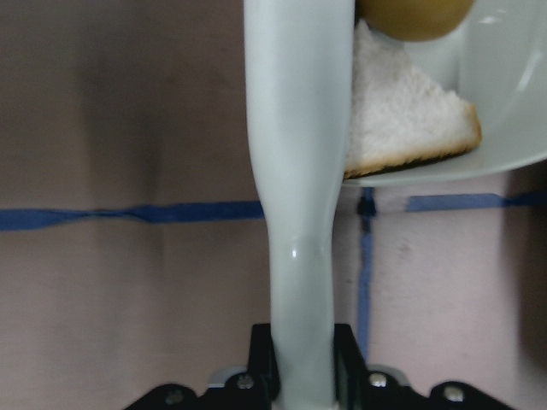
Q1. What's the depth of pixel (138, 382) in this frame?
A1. 20.4 cm

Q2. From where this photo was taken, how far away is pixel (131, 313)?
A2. 19.9 cm

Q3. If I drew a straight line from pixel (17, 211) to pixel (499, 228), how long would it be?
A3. 30.4 cm

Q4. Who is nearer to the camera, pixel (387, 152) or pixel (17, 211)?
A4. pixel (17, 211)

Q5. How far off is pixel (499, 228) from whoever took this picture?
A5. 29.2 cm

